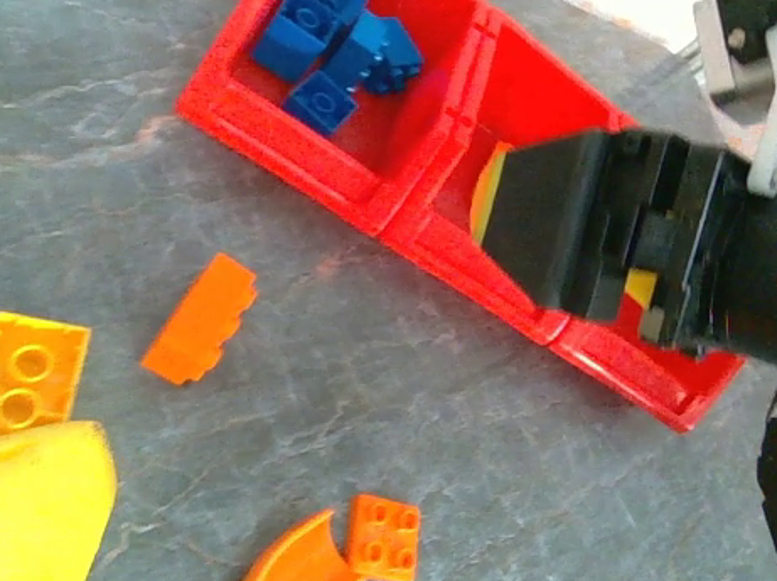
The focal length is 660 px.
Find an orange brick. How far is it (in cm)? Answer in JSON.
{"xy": [201, 319], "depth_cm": 26.7}
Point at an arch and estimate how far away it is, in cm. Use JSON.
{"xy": [297, 573], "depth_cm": 26.0}
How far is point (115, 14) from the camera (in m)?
0.35
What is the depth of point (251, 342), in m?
0.31
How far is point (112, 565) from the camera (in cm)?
23.6
